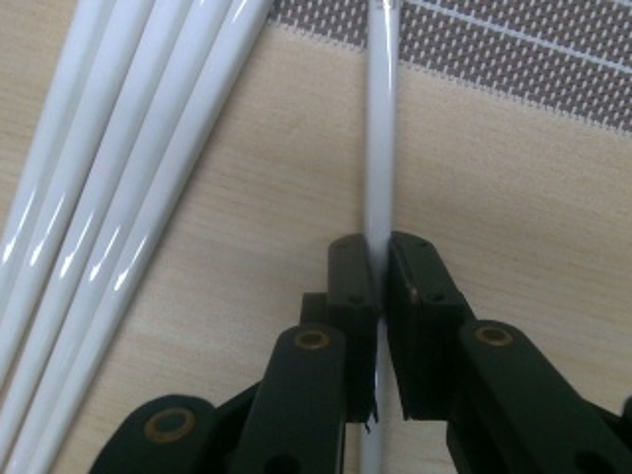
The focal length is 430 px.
1. What's the distance from my viewpoint to the surface at 2,48? Answer in a sentence.
The camera's distance to the surface at 2,48 comes out to 10.3 cm.
2. Check: the surface at 66,103 nearer than 5 cm to camera? Reply YES or NO.
NO
3. Depth to the surface at 366,155, please. Answer in a sentence.
The picture puts the surface at 366,155 at a depth of 10.3 cm.
4. Find the depth of the surface at 490,239. Answer in a sentence.
The surface at 490,239 has a depth from the camera of 10.6 cm.
5. Depth of the surface at 457,226 from the viewer? Answer in a sentence.
The camera sees the surface at 457,226 at a depth of 10.6 cm.
6. Give me the depth of the surface at 315,332. Answer in a sentence.
The surface at 315,332 is at a depth of 7.1 cm.
7. What depth does the camera see the surface at 322,216 at? Answer in a sentence.
The camera's distance to the surface at 322,216 comes out to 10.8 cm.
8. The surface at 457,226 from the surface at 315,332, distance? Answer in a sentence.
Measured in 3D, the distance from the surface at 457,226 to the surface at 315,332 is 5.3 cm.
